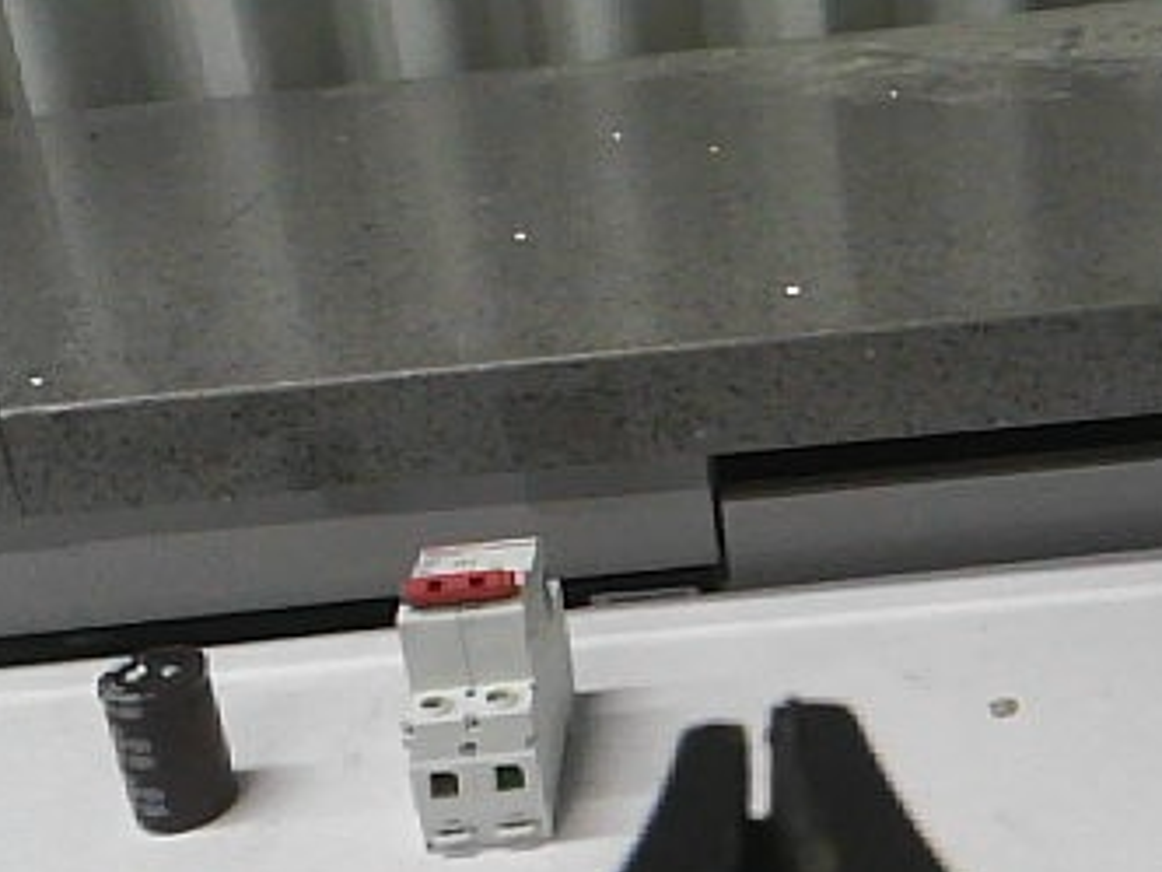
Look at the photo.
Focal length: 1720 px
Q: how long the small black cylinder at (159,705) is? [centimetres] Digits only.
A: 5.1
